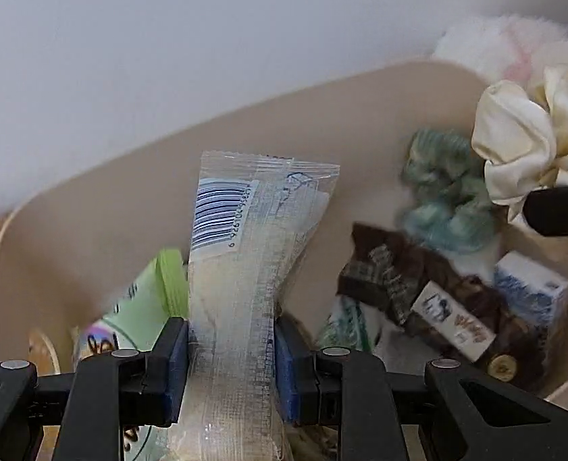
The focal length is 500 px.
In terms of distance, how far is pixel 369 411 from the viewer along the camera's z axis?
0.081 meters

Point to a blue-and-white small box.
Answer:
[533,301]

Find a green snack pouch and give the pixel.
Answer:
(138, 308)

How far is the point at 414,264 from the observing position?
10.91 inches

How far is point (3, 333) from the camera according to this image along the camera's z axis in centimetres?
21.6

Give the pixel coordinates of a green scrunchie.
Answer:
[446,190]

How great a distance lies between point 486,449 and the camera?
0.067m

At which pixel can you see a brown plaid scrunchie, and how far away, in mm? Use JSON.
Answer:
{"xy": [422, 301], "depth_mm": 269}

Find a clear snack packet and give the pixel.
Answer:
(240, 281)

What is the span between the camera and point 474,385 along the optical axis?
0.090m

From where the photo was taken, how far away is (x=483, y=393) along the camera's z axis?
3.48 inches

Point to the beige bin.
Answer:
(111, 186)
